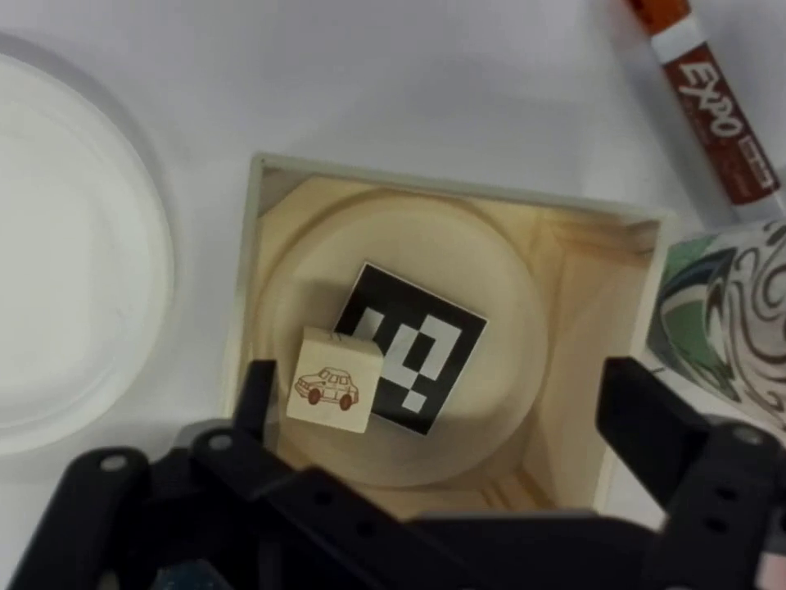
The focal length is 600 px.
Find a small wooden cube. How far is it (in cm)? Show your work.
Pixel: (341, 359)
Opposite edges: (325, 424), (346, 336)
Size in pixels = sqrt((346 - 325)^2 + (424 - 336)^2) = 90 px
Physical size ≈ 3.2 cm
Distance = focal length * physical size / size in pixels = 600 * 3.2 / 90 = 21.3 cm
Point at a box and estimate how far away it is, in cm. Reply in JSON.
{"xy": [589, 244], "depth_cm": 20.7}
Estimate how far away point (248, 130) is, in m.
0.227
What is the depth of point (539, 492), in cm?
23.1
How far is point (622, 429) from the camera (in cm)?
14.7
